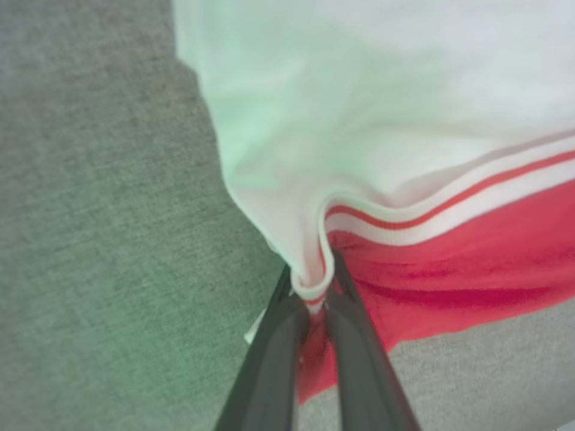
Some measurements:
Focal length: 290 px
<question>The point at [0, 145]: more than 18cm from the lens or not?</question>
<answer>nope</answer>
<question>Can you tell if the point at [278, 96] is closer to the camera than the point at [200, 416]?</question>
<answer>yep</answer>
<question>what depth is the point at [415, 222] at
(Unit: cm)</question>
<answer>approx. 9.7cm</answer>
